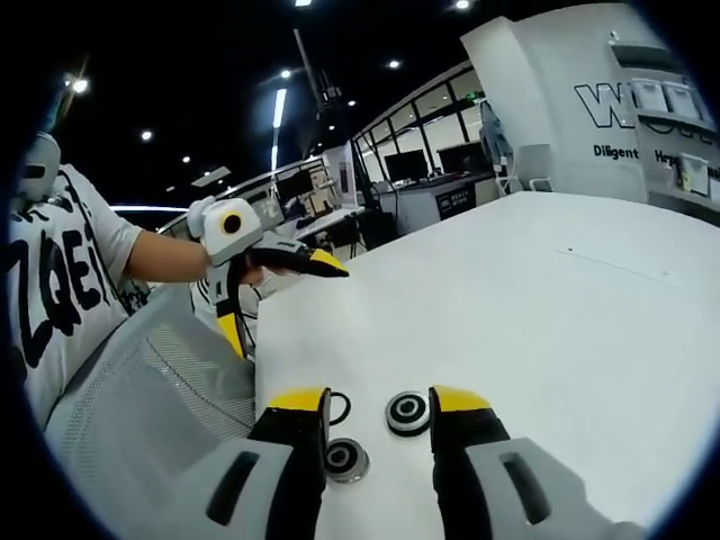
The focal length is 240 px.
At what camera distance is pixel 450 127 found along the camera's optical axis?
10.057 ft

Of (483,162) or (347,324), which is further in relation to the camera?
(483,162)

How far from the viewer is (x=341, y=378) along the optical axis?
0.267 meters

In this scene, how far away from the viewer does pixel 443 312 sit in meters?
0.328

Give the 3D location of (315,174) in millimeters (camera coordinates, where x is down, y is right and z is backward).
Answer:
(-1908, -1047, -4119)

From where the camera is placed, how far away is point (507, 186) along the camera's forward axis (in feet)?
6.336

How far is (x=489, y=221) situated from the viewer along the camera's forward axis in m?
0.638

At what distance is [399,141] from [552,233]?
448.2 centimetres

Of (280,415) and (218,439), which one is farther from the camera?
(218,439)

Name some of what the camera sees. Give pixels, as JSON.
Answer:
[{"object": "loose black ring", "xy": [336, 406]}]

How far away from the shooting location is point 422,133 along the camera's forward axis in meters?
3.590

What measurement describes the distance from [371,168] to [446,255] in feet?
14.404

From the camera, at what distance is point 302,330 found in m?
0.403

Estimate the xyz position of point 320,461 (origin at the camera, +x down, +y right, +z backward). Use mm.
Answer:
(68, -19, -66)

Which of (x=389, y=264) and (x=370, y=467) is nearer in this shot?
(x=370, y=467)

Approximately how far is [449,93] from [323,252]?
3.864 metres

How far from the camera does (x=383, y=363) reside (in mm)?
271

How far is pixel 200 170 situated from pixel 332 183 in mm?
2646
